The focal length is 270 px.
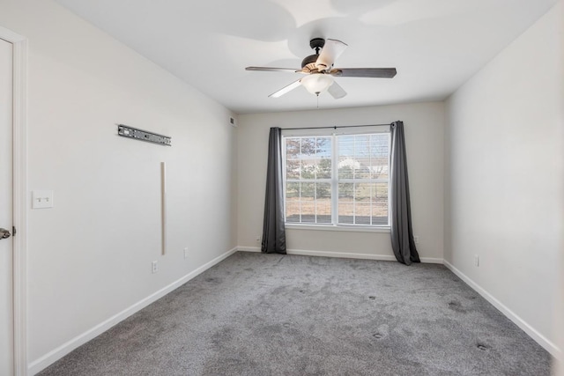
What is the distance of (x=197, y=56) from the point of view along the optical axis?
268 cm

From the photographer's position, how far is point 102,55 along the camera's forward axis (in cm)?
224

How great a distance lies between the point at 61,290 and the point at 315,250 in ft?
11.4

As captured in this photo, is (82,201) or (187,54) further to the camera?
(187,54)

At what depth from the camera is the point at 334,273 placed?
371 cm

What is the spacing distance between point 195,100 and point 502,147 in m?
3.45

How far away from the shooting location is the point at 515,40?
7.68ft

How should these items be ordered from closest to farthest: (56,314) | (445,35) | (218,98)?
(56,314) → (445,35) → (218,98)

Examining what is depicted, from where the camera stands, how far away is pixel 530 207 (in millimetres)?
2186

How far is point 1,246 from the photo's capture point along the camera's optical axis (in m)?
1.61

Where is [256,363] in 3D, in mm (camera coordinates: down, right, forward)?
(1205, -179, 1863)

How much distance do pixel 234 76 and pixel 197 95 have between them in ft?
2.42

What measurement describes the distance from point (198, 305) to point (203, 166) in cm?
184

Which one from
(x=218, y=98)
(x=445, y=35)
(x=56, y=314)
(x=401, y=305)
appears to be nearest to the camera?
(x=56, y=314)

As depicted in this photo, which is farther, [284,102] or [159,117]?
[284,102]

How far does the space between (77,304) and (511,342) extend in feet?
10.9

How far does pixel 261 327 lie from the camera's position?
2.32m

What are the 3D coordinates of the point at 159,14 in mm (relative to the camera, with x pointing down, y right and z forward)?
(-1302, -922, 2033)

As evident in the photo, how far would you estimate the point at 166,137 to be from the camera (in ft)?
9.78

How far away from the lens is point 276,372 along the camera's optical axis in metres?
1.77

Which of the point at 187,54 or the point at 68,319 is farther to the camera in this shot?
the point at 187,54

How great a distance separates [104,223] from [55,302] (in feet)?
2.09

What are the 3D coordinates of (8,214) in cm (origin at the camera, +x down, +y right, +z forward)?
(16, -166, 164)
